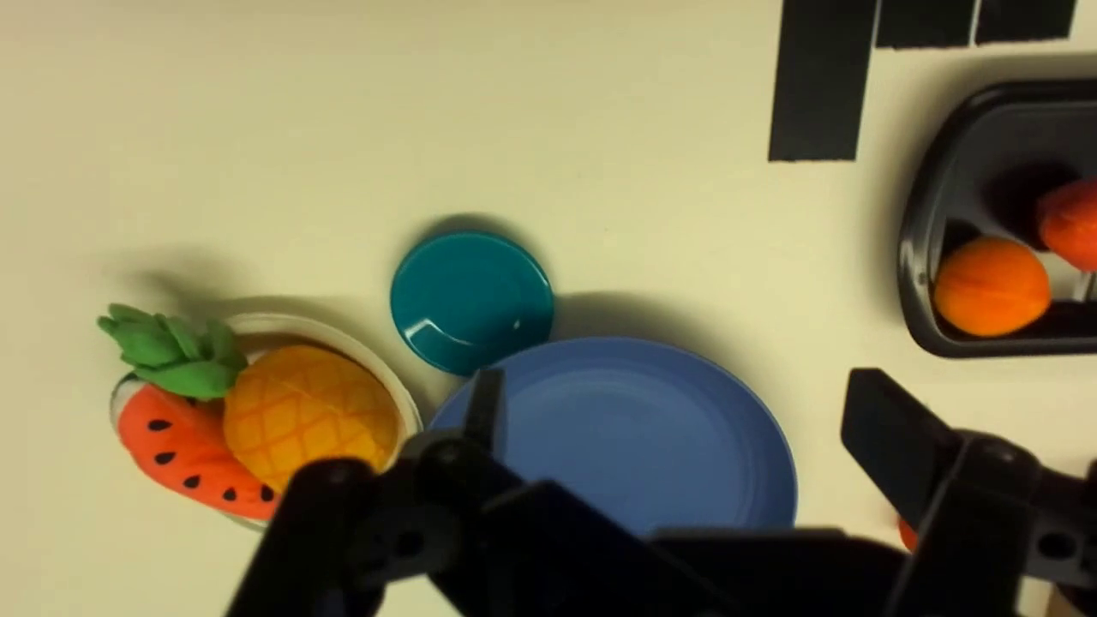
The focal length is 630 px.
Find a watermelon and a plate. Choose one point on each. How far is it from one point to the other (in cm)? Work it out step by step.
Watermelon: at (169, 427), depth ≈ 36.3 cm
Plate: at (470, 301), depth ≈ 38.4 cm
Gap in the image plane ≈ 18.6 cm
Depth gap = 38.4 - 36.3 = 2.1 cm
Straight-line distance = sqrt(gap in the image plane^2 + depth gap^2) = sqrt(18.6^2 + 2.1^2) = 18.7 cm
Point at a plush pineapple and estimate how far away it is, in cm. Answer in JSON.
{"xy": [310, 408], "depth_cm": 34.0}
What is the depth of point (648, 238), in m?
0.376
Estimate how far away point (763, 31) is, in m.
0.332
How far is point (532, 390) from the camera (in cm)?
40.0
